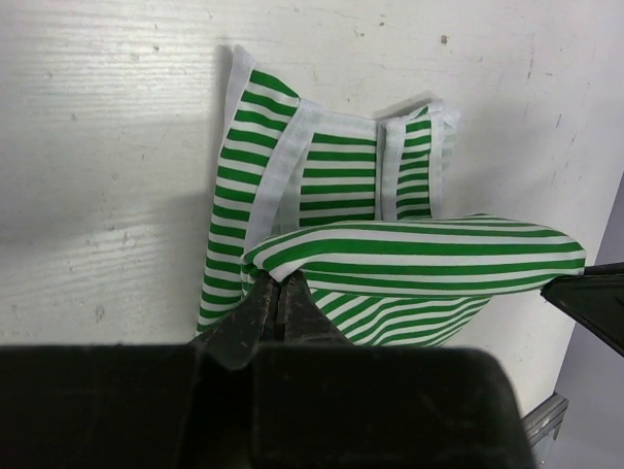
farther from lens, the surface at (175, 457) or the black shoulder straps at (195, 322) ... can't see any black shoulder straps
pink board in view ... no
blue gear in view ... no
